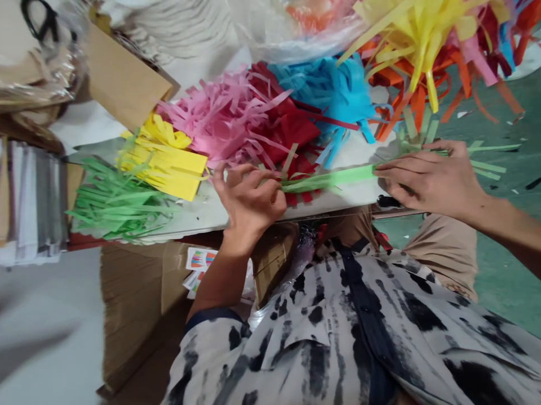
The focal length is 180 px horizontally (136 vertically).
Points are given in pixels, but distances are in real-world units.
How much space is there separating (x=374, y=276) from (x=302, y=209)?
0.231 m

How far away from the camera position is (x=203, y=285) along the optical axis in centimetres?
31.0

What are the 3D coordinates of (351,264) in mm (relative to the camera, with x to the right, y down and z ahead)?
(186, 187, 382)

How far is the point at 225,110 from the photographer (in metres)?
0.308

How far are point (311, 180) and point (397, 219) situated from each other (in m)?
0.984

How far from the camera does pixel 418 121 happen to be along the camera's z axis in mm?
261

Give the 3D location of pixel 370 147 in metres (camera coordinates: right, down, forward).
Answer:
(0.177, -0.129, 0.294)

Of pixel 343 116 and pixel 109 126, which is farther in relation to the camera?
pixel 109 126

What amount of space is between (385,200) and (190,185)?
37.2 cm

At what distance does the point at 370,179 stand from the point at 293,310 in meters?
0.330

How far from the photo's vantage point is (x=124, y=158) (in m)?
0.448

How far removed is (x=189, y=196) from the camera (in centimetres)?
38.4

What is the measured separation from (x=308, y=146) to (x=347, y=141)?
7.0cm

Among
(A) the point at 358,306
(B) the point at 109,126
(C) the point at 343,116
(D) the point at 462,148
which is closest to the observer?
(D) the point at 462,148

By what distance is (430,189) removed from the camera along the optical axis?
0.665 feet

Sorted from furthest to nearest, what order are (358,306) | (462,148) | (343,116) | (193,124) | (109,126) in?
(109,126) → (193,124) → (343,116) → (358,306) → (462,148)

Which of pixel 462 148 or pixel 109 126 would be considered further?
pixel 109 126

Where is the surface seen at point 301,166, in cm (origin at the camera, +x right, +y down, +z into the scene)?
(5.9, -8.8, 32.6)

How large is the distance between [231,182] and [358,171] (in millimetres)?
214

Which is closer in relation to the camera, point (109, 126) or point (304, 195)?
point (304, 195)

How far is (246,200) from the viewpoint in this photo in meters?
0.245

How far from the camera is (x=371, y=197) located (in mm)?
293

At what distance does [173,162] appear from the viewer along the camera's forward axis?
1.229ft
